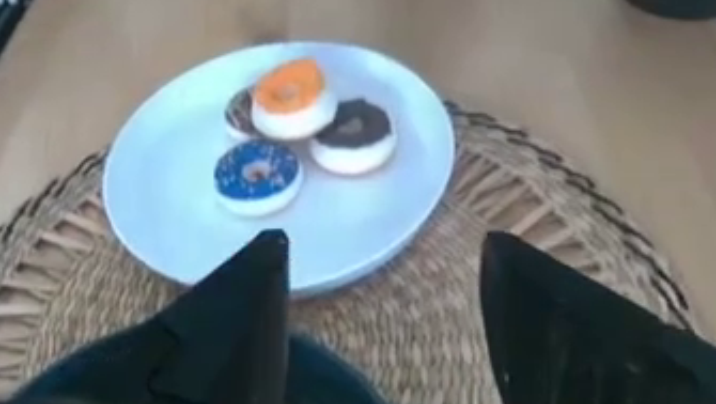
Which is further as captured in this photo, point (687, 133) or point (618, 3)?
point (618, 3)

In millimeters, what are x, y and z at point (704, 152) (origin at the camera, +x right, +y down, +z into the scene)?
(192, -28, 397)

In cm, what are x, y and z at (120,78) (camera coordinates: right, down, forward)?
(-17.4, -9.1, 49.6)

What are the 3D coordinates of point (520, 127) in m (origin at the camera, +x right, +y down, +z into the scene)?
(0.096, -0.045, 0.419)

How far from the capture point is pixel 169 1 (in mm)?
565

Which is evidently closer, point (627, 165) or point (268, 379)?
point (268, 379)

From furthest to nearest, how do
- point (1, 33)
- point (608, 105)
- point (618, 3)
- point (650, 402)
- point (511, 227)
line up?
point (1, 33) → point (618, 3) → point (608, 105) → point (511, 227) → point (650, 402)

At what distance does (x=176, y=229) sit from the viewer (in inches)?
14.88

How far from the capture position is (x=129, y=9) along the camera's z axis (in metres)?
0.563

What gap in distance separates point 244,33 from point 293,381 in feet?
1.009

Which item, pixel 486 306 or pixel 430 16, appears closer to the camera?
pixel 486 306

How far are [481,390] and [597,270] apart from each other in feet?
0.286

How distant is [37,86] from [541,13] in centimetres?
37.3

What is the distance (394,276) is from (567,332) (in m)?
0.272

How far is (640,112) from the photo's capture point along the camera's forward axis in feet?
1.387

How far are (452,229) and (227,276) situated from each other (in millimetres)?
287

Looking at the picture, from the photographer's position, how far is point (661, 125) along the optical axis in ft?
1.359

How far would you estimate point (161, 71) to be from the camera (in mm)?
497

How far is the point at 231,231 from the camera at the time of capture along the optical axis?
1.230 feet

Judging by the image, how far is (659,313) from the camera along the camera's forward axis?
1.072ft

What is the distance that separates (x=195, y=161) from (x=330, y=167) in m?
0.087

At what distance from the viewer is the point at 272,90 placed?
38.3cm

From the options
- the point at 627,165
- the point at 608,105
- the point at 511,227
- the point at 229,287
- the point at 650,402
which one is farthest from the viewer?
the point at 608,105
